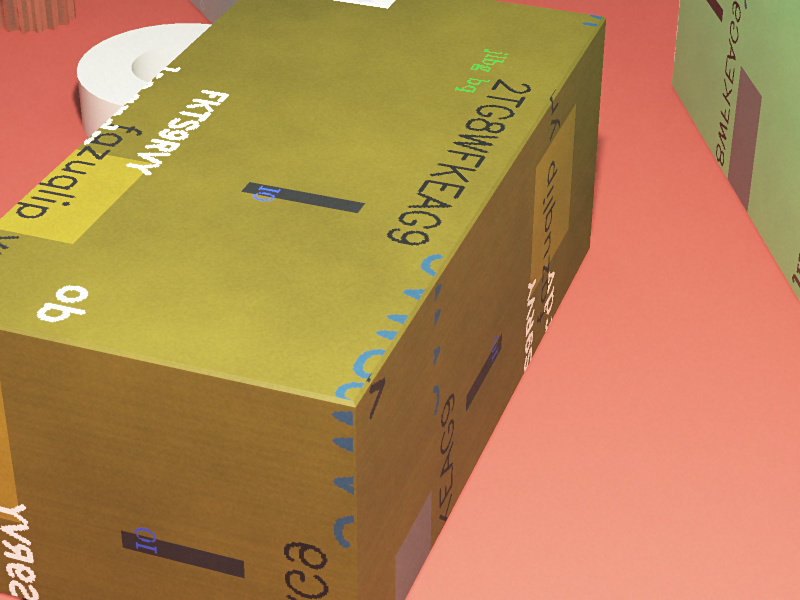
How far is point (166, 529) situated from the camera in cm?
37.9

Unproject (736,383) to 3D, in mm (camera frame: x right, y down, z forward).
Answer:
(91, 22, 480)

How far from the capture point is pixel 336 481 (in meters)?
0.355

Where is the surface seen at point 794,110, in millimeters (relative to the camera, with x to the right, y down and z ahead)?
(112, -54, 506)

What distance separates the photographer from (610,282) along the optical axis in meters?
0.523

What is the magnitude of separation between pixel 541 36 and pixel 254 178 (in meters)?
0.108

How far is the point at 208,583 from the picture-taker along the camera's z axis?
0.383 m

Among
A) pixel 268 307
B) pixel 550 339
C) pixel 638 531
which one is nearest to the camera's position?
pixel 268 307

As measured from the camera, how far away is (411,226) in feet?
1.310

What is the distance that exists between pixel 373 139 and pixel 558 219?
0.245 ft

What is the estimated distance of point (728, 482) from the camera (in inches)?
17.51

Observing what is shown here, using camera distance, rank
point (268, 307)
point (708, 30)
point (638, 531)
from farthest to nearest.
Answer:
point (708, 30), point (638, 531), point (268, 307)

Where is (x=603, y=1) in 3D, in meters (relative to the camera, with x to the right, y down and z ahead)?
(0.079, -0.116, 0.694)

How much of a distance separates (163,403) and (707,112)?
287 mm

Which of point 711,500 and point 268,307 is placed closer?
point 268,307

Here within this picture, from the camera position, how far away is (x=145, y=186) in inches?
16.31

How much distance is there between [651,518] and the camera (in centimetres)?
43.3

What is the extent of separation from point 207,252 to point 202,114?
0.066 meters

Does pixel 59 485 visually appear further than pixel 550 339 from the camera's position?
No

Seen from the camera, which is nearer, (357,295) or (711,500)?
(357,295)

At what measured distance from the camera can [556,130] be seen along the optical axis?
1.523 ft

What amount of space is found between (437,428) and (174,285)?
0.070 m

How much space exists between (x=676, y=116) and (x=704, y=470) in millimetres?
196
